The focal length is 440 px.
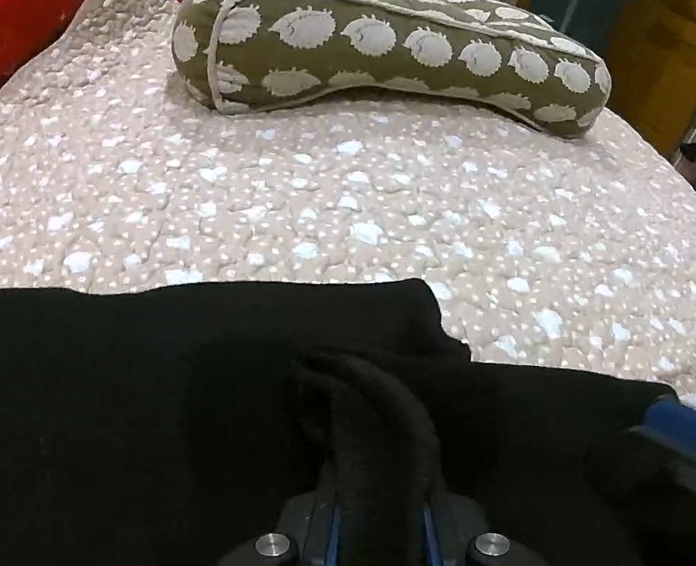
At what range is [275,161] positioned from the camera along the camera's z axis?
264 mm

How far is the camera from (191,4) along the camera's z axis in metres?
0.278

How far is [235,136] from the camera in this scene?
0.284m

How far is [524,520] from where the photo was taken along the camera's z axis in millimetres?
111

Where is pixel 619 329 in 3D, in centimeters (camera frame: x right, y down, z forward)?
(14.8, 2.0, 20.7)

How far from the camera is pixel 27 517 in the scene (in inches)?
3.26

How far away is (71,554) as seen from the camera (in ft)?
0.268

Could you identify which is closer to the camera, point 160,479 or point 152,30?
point 160,479

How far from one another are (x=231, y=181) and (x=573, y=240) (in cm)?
21.4

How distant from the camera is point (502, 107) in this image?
0.380m

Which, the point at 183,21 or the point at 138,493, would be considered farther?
the point at 183,21

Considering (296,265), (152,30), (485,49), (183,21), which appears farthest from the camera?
(152,30)

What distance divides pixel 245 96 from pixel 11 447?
286 millimetres

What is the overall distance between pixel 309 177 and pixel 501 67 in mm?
213

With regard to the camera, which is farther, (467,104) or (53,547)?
(467,104)

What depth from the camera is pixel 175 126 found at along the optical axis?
0.291 meters

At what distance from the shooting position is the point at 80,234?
195 millimetres

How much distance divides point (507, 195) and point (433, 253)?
101mm

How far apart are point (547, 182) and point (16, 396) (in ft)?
1.147

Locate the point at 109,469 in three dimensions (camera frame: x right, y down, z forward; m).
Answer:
(-0.064, 0.046, 0.096)

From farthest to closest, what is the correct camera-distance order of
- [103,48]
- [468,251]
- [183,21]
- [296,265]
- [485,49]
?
[103,48] → [485,49] → [183,21] → [468,251] → [296,265]

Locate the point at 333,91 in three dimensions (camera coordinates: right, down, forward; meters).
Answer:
(-0.014, -0.157, 0.337)

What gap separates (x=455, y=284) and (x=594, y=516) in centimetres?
12.2
